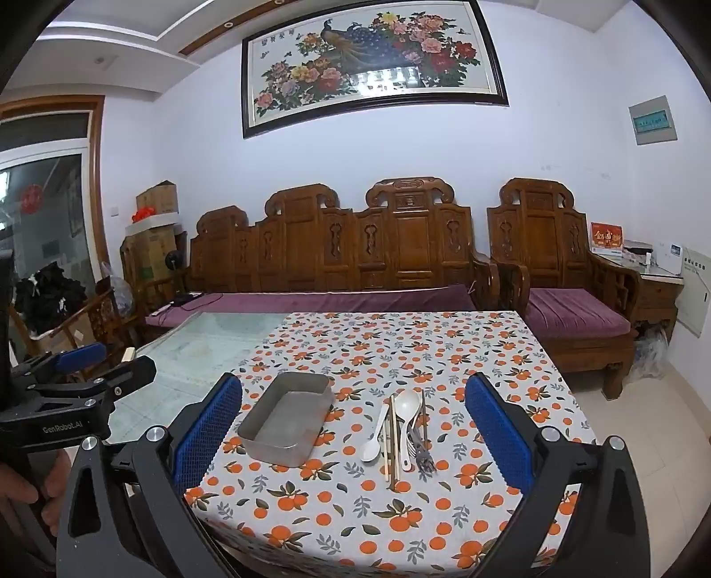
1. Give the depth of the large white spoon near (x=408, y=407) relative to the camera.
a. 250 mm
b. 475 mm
b
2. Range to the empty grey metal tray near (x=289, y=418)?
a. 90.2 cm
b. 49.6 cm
b
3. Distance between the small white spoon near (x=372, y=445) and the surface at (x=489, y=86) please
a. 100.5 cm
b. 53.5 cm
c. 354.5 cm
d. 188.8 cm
d
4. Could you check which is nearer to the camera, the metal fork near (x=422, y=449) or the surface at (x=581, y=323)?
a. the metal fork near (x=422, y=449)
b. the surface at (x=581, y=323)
a
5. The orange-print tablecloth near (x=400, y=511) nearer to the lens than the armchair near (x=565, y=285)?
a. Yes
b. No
a
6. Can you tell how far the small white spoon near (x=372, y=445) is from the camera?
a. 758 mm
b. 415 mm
b
